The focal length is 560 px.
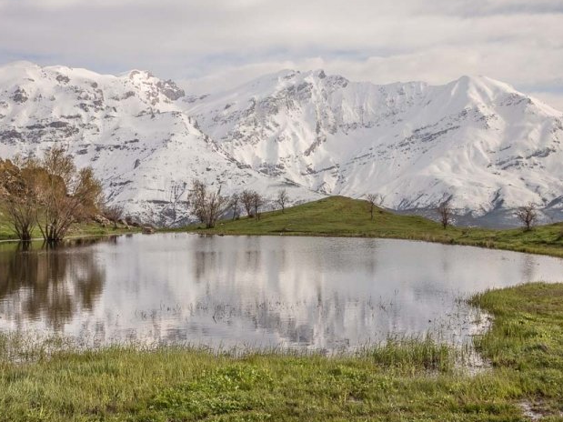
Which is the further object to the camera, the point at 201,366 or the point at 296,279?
the point at 296,279

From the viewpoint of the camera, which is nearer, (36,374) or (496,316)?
(36,374)

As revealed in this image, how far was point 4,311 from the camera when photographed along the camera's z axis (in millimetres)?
39365

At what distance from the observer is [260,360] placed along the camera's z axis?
2402 centimetres

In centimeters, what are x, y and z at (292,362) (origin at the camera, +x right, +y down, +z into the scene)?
(45, 635, 2370)

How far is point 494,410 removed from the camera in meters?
16.6

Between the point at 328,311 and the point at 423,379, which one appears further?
the point at 328,311

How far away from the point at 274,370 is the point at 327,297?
25979 mm

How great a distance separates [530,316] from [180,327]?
21.6 metres

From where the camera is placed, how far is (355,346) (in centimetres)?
3033

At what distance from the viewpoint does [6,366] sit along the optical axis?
23.2 meters

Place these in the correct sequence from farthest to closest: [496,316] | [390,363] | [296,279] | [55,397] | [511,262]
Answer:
[511,262], [296,279], [496,316], [390,363], [55,397]

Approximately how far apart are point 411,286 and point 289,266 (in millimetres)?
21879

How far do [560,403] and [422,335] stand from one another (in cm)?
1579

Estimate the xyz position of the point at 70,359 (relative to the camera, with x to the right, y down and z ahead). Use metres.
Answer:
(-9.35, 6.59, 24.83)

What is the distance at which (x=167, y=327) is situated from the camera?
35.3m

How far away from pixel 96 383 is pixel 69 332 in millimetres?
15301

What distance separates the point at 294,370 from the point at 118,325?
18071 mm

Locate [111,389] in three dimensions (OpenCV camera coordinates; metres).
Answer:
(-5.78, 6.07, 19.08)

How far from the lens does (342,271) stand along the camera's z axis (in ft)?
221

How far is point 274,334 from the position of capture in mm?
33690

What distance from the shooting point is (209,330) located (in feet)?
113

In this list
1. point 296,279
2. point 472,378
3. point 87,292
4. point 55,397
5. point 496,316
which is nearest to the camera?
point 55,397
